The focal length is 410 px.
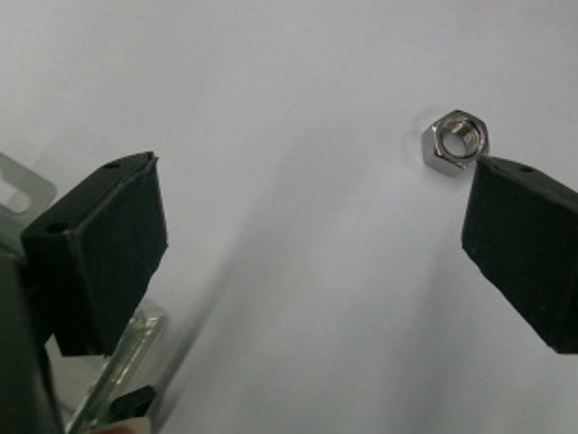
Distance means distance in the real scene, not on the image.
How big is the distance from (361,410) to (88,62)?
6.74 inches

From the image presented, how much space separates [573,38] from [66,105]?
20.9 cm

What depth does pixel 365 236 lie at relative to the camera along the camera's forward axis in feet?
0.503

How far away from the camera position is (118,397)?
0.127m

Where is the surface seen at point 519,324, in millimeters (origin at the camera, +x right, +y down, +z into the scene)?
(85, 40, 149)

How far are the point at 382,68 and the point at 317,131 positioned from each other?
3.8cm

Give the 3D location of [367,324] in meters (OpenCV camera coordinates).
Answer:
(0.029, 0.039, 0.148)

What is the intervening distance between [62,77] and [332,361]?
15.4 centimetres

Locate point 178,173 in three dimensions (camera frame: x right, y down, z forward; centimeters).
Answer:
(-4.3, -1.7, 15.7)

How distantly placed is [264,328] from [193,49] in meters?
0.114

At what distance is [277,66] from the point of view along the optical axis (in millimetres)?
164

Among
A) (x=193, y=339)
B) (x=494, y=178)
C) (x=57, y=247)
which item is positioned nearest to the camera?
(x=57, y=247)

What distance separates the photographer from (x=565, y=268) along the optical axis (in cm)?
7.3

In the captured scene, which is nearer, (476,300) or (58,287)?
(58,287)

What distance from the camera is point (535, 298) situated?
81mm

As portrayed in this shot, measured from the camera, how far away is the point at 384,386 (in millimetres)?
145

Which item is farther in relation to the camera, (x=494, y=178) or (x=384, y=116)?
(x=384, y=116)

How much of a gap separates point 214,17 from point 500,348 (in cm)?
17.1

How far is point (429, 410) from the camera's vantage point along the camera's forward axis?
14.4 centimetres

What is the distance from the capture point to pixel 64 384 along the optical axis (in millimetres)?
134

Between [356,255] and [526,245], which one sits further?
[356,255]

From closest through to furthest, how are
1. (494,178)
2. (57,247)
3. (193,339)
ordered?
(57,247) < (494,178) < (193,339)

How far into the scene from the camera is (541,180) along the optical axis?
0.086m
